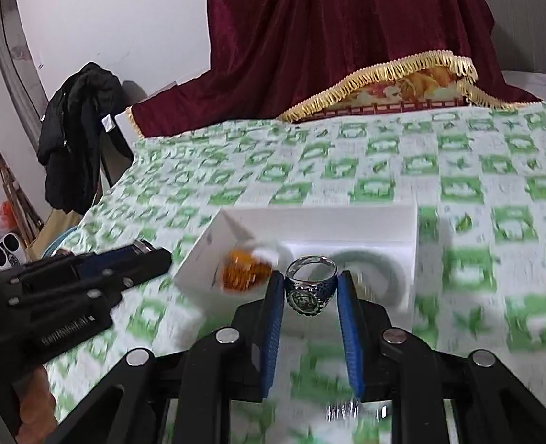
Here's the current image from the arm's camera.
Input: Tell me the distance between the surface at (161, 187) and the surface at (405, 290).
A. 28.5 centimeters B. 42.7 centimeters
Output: B.
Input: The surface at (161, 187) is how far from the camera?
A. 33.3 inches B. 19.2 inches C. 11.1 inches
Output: B.
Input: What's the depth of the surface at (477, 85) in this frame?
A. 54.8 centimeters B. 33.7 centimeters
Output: B.
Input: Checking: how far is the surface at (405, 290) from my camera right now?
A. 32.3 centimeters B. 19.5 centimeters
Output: B.
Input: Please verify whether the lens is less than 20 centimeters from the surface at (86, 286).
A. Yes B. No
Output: A.
